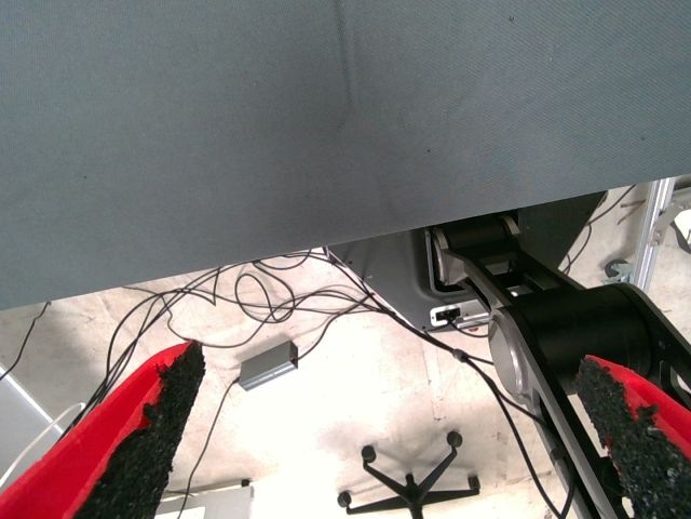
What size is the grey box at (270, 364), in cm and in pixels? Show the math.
Actual size ≈ 22.1 cm
Opposite edges: (240, 378), (296, 353)
Size in pixels = √((296 − 240)² + (378 − 353)²) = 61 px
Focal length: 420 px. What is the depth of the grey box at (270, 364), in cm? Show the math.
Distance from the camera = focal length × actual size ÷ size in pixels = 420 × 22.1 ÷ 61 = 152.2 cm
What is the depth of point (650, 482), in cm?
7.3
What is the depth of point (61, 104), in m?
0.17
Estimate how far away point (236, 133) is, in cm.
18.8
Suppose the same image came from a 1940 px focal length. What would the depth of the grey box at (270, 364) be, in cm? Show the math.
Distance from the camera = focal length × actual size ÷ size in pixels = 1940 × 22.1 ÷ 61 = 702.9 cm
